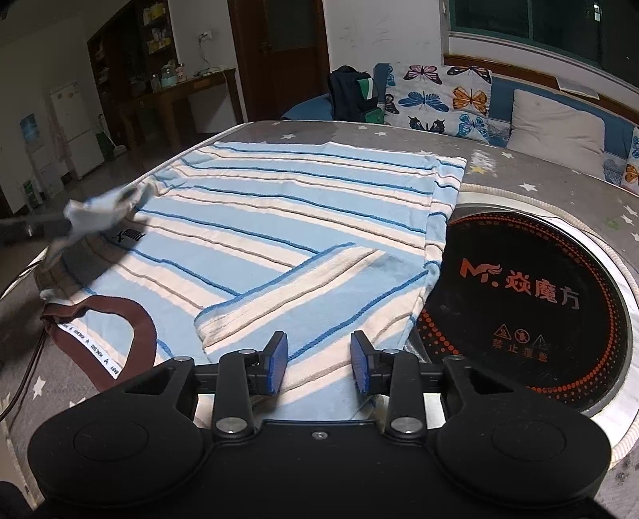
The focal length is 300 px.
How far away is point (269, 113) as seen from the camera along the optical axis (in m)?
2.48

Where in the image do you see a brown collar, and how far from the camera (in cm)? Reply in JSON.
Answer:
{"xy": [119, 319], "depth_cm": 20.4}

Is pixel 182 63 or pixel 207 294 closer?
pixel 207 294

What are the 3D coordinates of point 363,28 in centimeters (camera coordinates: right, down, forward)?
(27.8, -158.7, 151.0)

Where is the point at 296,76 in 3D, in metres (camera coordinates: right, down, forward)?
(-0.215, -1.635, 2.196)

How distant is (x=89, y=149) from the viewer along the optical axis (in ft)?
10.24

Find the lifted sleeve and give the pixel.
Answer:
(104, 208)

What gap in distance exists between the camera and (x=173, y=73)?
2135mm

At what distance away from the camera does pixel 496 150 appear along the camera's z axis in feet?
1.33

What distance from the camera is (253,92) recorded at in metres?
2.26

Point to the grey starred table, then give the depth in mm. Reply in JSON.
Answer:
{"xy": [519, 168], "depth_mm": 355}

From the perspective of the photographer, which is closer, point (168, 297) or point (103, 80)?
point (168, 297)

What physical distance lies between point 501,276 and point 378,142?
31.2 cm

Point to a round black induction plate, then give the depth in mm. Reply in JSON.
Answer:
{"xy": [526, 303], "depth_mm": 190}

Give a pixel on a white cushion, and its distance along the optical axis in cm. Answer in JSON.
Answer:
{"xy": [559, 127], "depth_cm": 107.5}

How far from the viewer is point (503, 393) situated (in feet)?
0.21

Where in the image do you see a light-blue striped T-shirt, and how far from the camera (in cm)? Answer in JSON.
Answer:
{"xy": [303, 223], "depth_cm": 27.3}

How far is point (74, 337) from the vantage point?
0.19 metres

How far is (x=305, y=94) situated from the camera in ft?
7.45

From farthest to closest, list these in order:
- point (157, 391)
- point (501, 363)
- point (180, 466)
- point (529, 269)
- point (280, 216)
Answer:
point (280, 216), point (529, 269), point (501, 363), point (157, 391), point (180, 466)

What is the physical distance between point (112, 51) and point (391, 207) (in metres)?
4.80

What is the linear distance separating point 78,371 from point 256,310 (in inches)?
6.49

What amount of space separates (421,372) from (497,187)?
0.32 m
